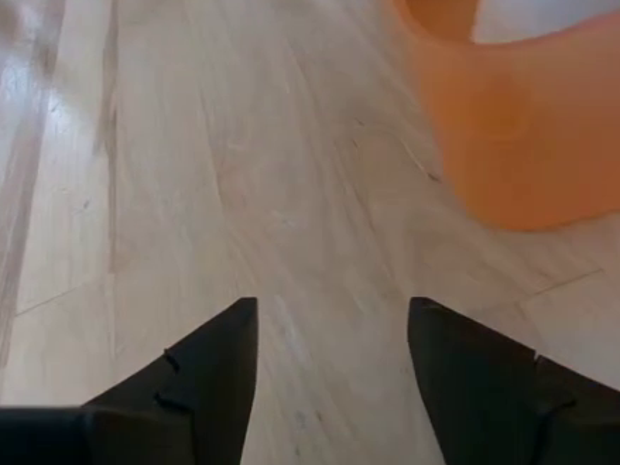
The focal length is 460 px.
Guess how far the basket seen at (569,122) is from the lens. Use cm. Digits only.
9.2
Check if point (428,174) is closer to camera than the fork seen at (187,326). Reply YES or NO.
no fork in view
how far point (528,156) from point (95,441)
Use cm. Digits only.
9.7
